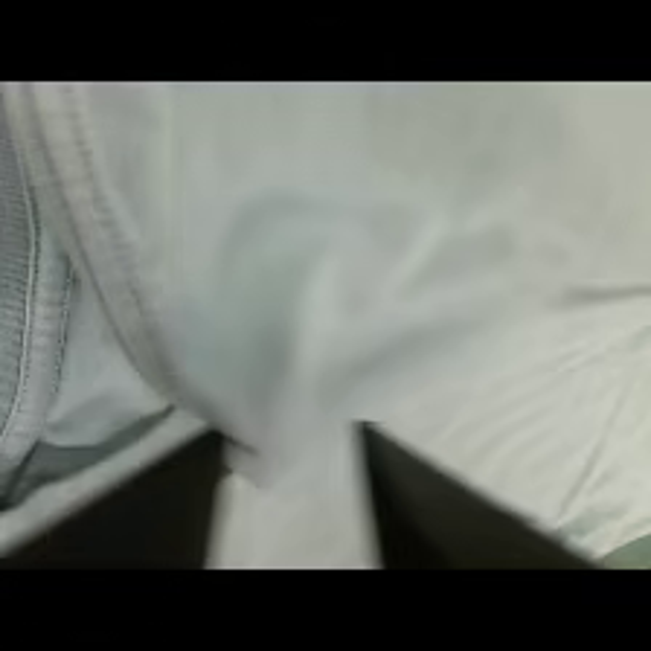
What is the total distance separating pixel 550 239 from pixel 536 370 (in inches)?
2.75

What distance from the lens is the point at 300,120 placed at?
0.197 metres

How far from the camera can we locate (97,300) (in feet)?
0.620

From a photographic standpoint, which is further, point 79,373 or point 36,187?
point 79,373

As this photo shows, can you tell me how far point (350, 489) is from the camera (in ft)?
0.954

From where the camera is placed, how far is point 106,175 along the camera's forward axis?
0.570 feet

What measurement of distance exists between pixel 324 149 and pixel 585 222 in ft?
0.473

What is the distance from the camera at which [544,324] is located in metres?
0.315

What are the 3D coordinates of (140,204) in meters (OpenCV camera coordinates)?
(-0.042, -0.035, 0.182)

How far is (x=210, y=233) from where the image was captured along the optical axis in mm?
199

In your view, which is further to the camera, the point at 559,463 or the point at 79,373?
the point at 559,463

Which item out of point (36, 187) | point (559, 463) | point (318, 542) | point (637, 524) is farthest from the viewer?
point (637, 524)

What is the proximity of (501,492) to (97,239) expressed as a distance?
26.3 cm

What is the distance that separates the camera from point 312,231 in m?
0.218

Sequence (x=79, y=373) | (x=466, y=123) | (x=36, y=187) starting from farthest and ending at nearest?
(x=466, y=123)
(x=79, y=373)
(x=36, y=187)

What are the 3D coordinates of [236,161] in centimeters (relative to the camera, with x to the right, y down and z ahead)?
(-1.8, -4.8, 19.2)

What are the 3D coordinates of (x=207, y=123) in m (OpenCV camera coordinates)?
(-0.025, -0.056, 0.182)

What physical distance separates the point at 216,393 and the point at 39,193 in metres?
0.088

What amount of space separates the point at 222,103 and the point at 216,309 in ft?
0.201

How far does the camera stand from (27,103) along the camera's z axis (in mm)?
156

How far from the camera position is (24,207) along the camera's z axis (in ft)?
0.543

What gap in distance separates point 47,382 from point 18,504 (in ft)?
0.137
